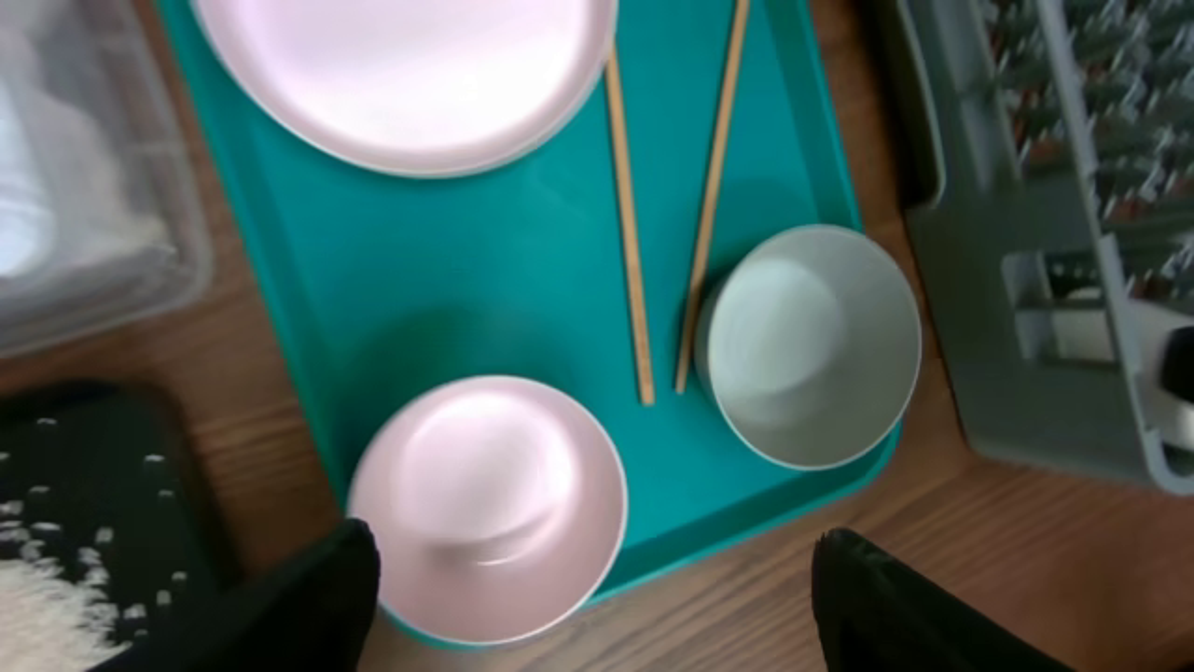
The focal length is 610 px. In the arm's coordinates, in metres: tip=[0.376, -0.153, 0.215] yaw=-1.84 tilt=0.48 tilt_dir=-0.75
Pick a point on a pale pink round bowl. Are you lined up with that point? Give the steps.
Pale pink round bowl: pixel (487, 495)
Where the gripper would land: (498, 397)
Gap right in the picture ≈ -0.003 m
Gap up in the picture ≈ -0.053 m
Picture right, in the arm's axes = (cos(yaw), sin(yaw)) = (cos(-1.84), sin(-1.84)) = (-0.266, -0.964)
Picture up, in the arm's axes = (-sin(yaw), cos(yaw)) = (0.964, -0.266)
Move = gap right × picture right + gap up × picture up = -0.003 × (-0.266, -0.964) + (-0.053) × (0.964, -0.266) = (-0.050, 0.017) m
New position = tip + move = (0.376, -0.153) + (-0.050, 0.017) = (0.326, -0.136) m
Distance to move = √((-0.050)² + 0.017²) = 0.053 m
Lined up (within 0.02 m)? 0.053 ≥ 0.02, so no
